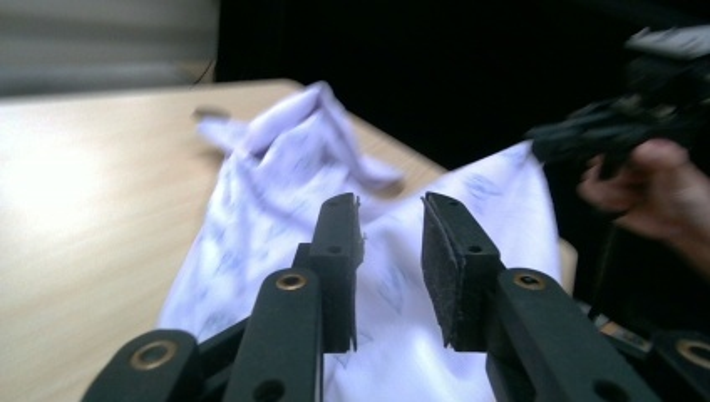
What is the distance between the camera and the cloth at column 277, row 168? About 39.1 centimeters.
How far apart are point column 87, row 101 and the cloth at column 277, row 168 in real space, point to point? About 25.7 centimeters.
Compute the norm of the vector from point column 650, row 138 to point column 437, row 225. About 28.8 centimeters.
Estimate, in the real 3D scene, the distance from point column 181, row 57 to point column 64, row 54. About 50.6 centimeters.
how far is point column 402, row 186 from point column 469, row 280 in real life About 45.7 centimeters.
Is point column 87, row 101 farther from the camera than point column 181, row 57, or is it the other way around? Point column 181, row 57.
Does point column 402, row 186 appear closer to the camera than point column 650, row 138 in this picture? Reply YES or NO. NO.
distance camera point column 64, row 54 About 131.7 centimeters.
